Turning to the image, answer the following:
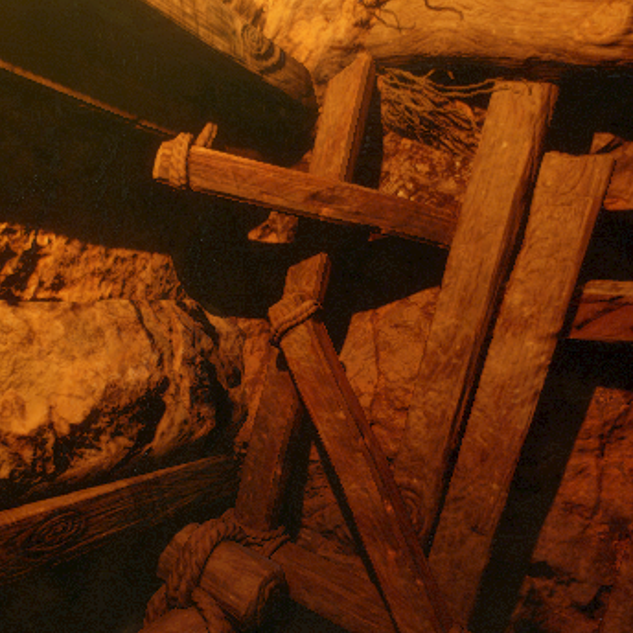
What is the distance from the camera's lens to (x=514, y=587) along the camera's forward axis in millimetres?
2879

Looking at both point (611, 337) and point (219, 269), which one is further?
point (219, 269)

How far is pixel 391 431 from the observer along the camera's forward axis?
3.07 m

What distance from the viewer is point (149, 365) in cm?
256

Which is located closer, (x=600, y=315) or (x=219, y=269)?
(x=600, y=315)

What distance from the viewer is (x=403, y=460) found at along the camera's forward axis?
279 centimetres

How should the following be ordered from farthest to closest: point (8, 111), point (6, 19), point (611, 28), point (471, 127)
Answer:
point (471, 127), point (611, 28), point (8, 111), point (6, 19)

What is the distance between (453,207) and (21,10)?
6.82ft

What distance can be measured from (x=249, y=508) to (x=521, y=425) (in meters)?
1.38

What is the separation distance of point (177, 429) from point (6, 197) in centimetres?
120

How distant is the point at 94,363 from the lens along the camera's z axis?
2290mm

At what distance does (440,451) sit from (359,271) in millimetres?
1061

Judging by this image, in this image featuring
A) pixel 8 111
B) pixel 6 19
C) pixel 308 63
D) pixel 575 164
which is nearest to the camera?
pixel 6 19

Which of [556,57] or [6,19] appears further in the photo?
[556,57]

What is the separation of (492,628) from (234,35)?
2.91 m

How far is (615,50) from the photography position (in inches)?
87.8

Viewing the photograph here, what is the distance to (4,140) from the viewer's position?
1.92 metres

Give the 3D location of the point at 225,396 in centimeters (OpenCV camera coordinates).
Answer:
(-47, 42, 294)

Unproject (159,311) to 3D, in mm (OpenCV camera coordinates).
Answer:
(-760, -14, 2757)

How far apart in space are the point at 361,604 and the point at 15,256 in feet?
6.94

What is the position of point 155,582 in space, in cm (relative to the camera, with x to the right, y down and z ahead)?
(-93, 153, 320)

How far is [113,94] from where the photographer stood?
2021mm

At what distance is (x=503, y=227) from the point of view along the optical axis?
8.60ft
